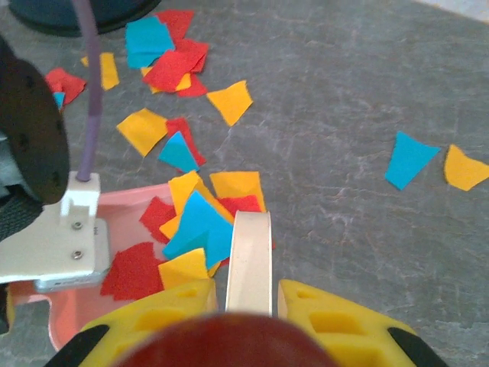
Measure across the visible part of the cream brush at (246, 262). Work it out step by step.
Real span ≈ 2.2 cm
Endpoints: (229, 262), (271, 263)
Span in pixels = √((271 - 229)² + (263 - 262)²) = 42 px
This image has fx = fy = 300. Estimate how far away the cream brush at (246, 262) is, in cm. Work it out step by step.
Distance = focal length × real span / span in pixels = 300 × 2.2 / 42 = 15.7 cm
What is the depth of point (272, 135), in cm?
33.4
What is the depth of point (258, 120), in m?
0.34
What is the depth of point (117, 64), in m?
0.38
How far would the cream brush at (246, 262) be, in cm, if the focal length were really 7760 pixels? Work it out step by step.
Distance = focal length × real span / span in pixels = 7760 × 2.2 / 42 = 406.5 cm
